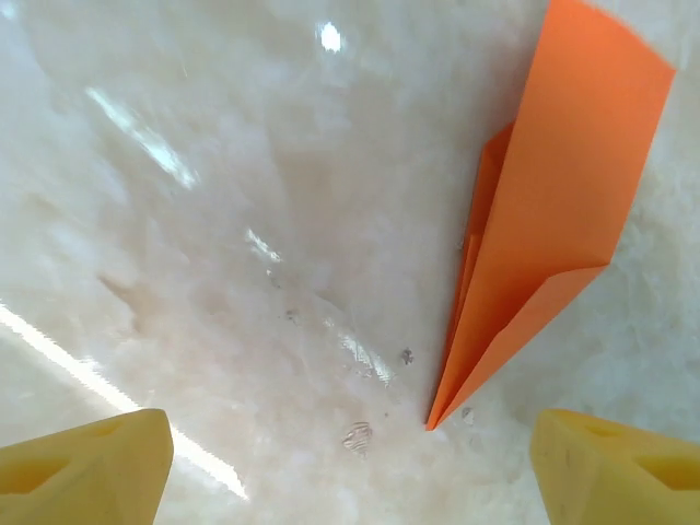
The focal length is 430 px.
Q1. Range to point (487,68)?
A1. 0.185 m from the camera.

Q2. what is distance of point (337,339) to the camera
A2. I'd say 0.181 m.

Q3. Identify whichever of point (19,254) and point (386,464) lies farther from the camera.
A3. My answer is point (386,464).

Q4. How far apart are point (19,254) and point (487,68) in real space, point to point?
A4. roughly 0.193 m

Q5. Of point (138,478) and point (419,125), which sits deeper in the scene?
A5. point (419,125)

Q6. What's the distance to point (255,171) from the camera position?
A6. Close to 0.161 m.

